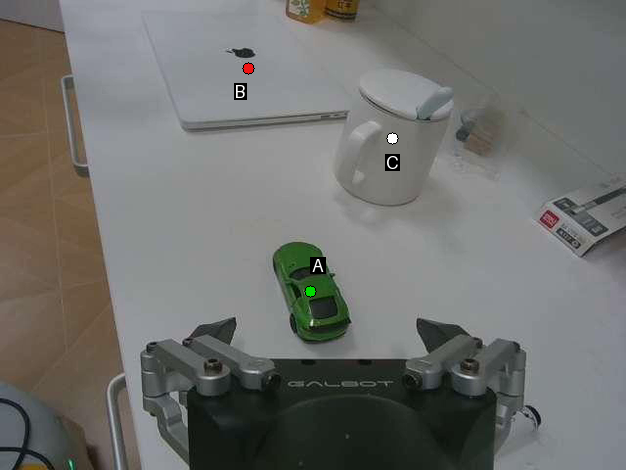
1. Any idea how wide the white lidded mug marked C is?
Best guess: 9 cm.
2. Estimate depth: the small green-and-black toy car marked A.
Close to 26 cm.
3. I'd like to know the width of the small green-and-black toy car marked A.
4 cm wide.
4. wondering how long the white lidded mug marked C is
It's 12 cm long.
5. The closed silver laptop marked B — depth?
49 cm.
